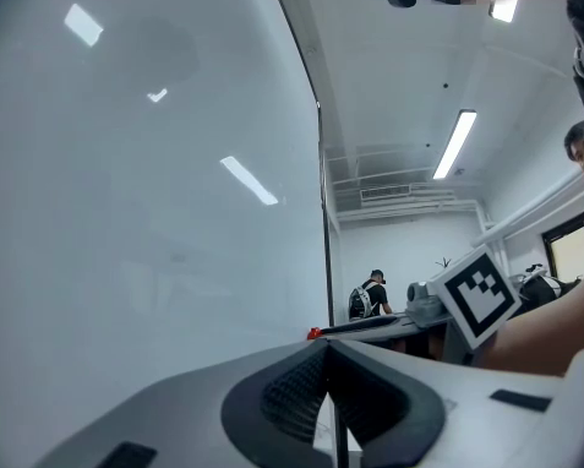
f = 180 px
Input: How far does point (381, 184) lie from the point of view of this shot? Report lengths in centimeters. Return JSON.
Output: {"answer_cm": 334.3}
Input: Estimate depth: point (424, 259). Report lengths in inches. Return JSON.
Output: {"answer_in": 116.3}
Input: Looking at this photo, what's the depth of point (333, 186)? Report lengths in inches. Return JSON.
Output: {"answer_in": 137.9}
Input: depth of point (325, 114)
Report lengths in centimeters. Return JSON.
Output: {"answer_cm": 233.9}
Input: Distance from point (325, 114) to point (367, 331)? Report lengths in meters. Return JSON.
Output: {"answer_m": 2.839}
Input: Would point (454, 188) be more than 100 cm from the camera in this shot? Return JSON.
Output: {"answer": true}
